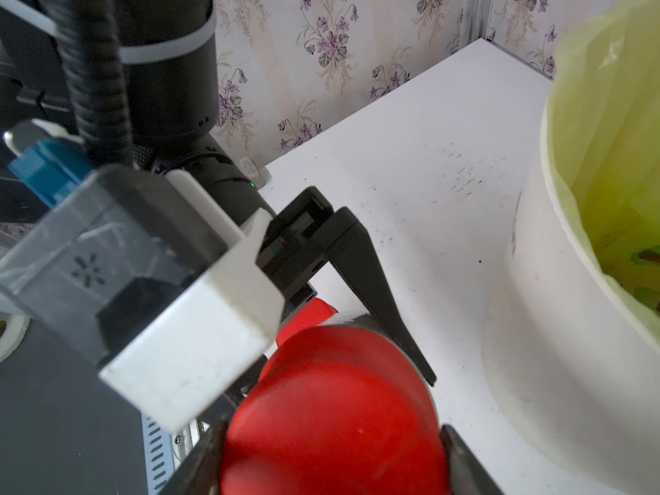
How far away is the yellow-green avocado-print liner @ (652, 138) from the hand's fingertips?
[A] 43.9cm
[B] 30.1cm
[B]

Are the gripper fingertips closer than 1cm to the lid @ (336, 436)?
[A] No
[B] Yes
[A]

